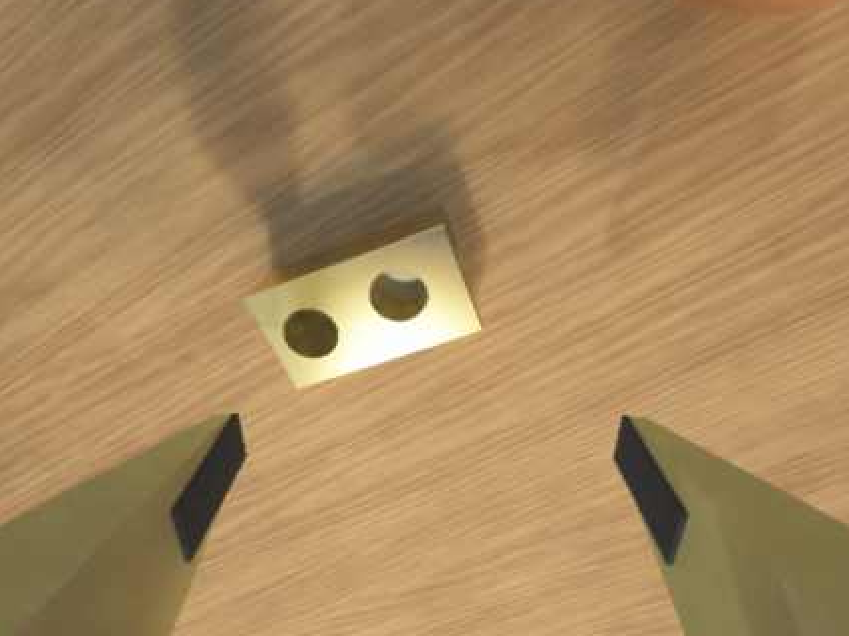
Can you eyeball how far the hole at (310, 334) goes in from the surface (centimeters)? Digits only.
1.9
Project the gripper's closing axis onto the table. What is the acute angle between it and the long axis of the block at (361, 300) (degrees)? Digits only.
21
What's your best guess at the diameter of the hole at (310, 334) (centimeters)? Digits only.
1.7
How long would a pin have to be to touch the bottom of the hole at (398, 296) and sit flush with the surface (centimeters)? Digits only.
1.2
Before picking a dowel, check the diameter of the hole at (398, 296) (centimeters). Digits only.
1.7
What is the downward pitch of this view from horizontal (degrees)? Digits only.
63
